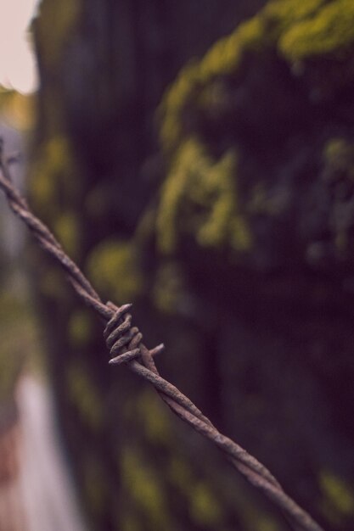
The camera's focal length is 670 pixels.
[request] How far into the scene is the wire knot, counting from the camera in centimeters? Roughly is fine.
[reply] 19
